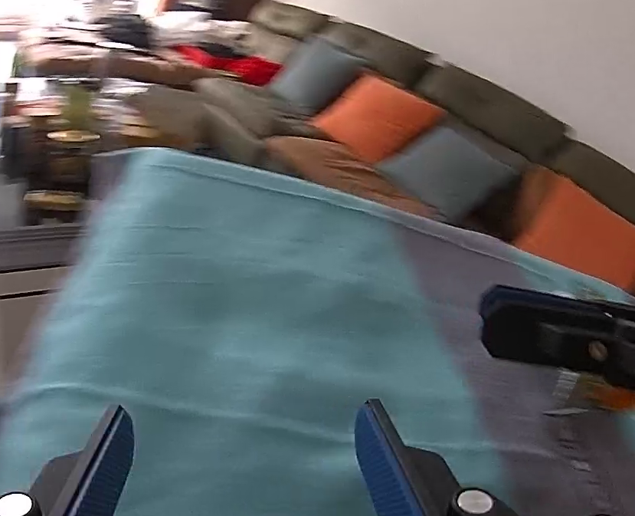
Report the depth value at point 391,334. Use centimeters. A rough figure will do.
29 cm.

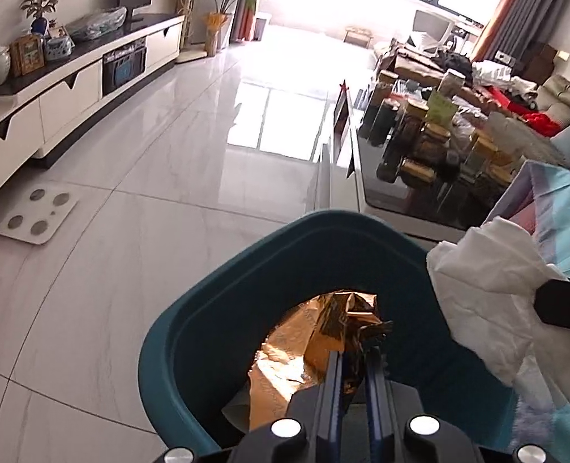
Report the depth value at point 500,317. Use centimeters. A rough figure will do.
12 cm.

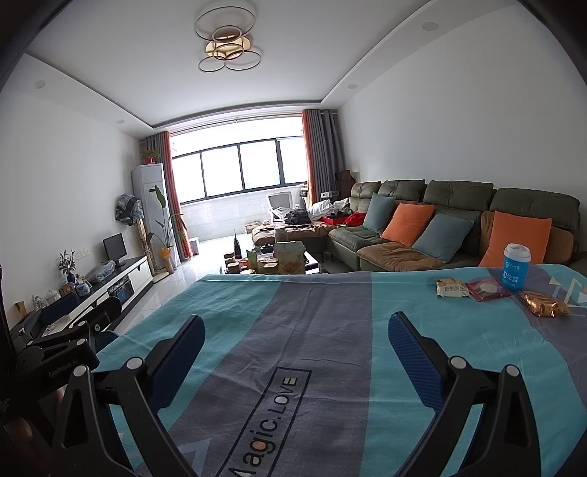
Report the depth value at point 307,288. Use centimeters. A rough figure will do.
41 cm.

